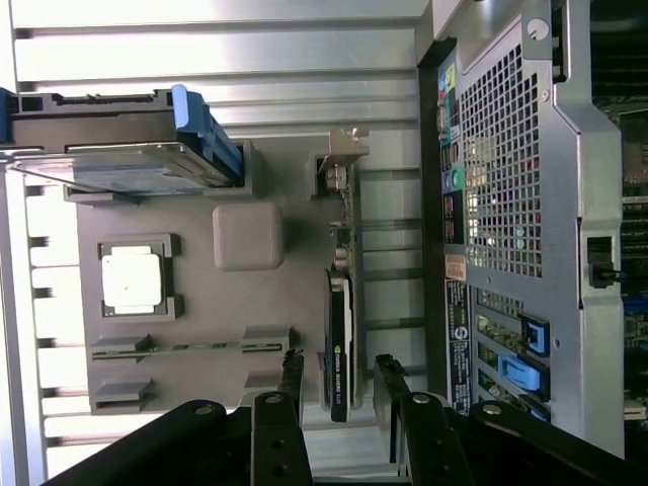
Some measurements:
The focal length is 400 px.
Point to the gpu, then give the depth in cm. Answer "none" if you can't see it.
(341, 273), 24.4 centimetres
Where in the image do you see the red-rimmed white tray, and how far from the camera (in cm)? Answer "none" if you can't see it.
none
